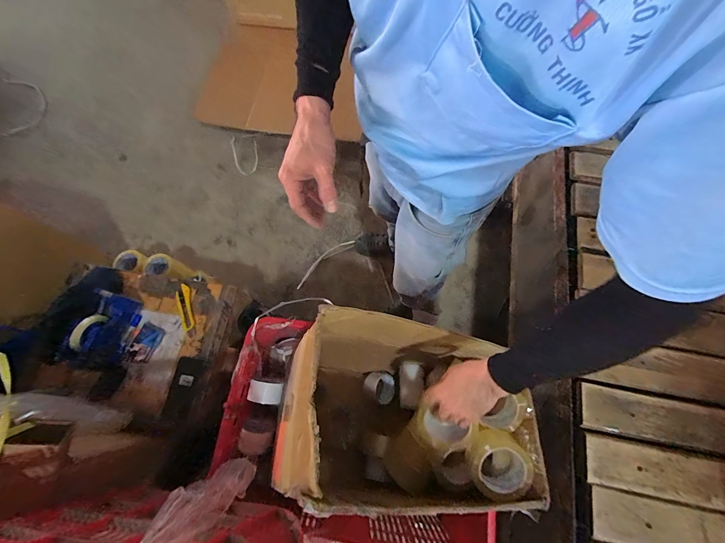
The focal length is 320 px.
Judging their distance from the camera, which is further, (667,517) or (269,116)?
(269,116)

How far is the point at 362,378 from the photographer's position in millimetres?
880

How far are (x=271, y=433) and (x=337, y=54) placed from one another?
76.8cm

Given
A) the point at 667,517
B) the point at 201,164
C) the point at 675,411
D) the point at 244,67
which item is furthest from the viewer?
the point at 201,164

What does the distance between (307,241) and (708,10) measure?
134.5cm

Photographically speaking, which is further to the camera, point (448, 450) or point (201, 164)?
point (201, 164)

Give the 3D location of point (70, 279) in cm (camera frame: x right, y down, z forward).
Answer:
(-83.4, 2.4, 91.4)

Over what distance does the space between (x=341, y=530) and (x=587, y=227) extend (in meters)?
0.88

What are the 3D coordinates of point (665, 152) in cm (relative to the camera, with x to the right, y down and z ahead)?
(17.8, -7.0, 18.8)

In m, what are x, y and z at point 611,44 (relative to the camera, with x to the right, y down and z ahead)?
(0.125, -0.114, 0.161)

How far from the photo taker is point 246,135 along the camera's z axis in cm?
154.5

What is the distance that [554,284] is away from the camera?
0.80 metres

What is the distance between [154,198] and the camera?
1.54 metres

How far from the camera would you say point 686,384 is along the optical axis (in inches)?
26.75

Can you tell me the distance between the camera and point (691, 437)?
0.64 metres

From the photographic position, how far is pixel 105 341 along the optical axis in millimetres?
833

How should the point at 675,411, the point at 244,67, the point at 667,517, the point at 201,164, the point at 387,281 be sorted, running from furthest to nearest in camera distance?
1. the point at 201,164
2. the point at 244,67
3. the point at 387,281
4. the point at 675,411
5. the point at 667,517

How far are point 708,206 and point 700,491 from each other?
74.4 cm

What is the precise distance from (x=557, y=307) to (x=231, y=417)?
798mm

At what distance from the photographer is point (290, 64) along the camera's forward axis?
164.9cm

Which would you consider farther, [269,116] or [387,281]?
[269,116]

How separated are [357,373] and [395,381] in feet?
0.35

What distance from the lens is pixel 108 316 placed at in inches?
33.04
